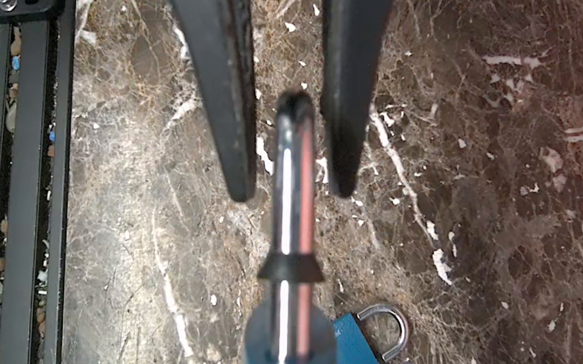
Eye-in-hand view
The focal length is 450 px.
the surface at (x=107, y=338) distance to camera ... 28.7 centimeters.
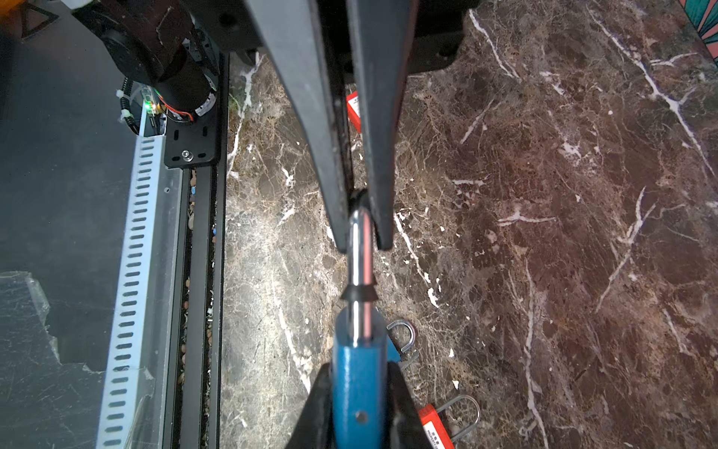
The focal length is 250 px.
the surface at (x=554, y=45) distance to camera ... 37.9 centimeters.
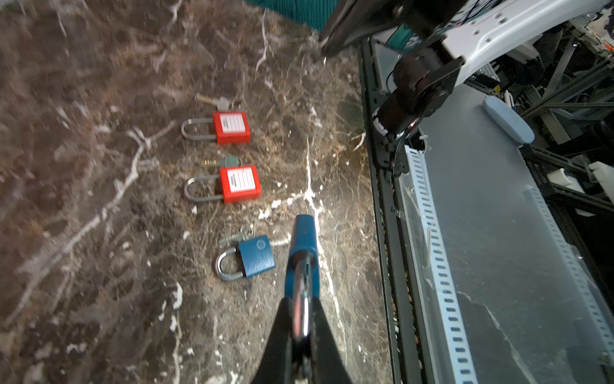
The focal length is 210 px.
the surface at (x=45, y=344) distance to camera ... 17.3 centimeters.
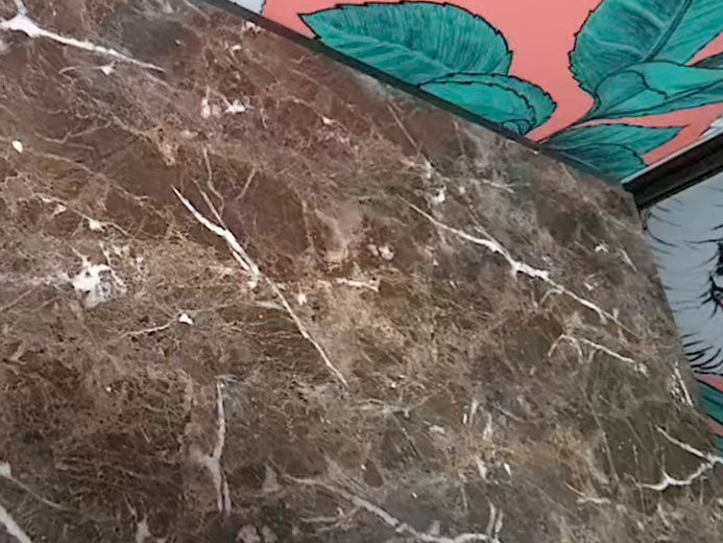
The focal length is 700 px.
the surface at (x=38, y=103) distance to camera ... 38.9 centimeters.
